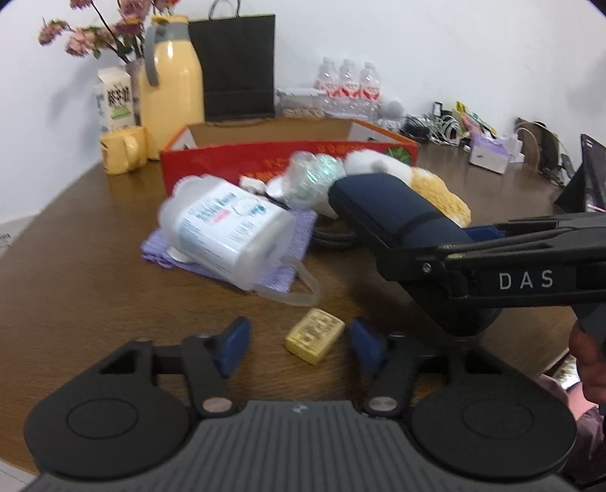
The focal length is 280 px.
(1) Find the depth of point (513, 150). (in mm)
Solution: From where the picture was taken, point (513, 150) is about 684 mm away.
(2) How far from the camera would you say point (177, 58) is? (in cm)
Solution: The camera sees point (177, 58) at a depth of 41.1 cm.
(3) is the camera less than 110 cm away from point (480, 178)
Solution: yes
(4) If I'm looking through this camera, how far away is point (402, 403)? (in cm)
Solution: In camera coordinates, point (402, 403) has a depth of 6.0 cm.
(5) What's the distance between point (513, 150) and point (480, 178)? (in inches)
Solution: Measured in 3D, the distance from point (513, 150) to point (480, 178) is 16.0 in.
